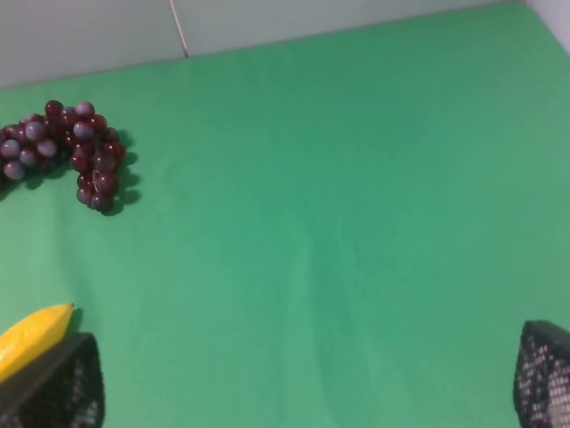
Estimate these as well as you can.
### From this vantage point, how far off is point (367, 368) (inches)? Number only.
14.2

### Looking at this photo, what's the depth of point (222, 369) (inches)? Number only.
14.6

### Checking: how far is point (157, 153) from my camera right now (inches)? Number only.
20.7

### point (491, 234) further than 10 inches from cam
Yes.

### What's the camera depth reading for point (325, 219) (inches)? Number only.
17.7

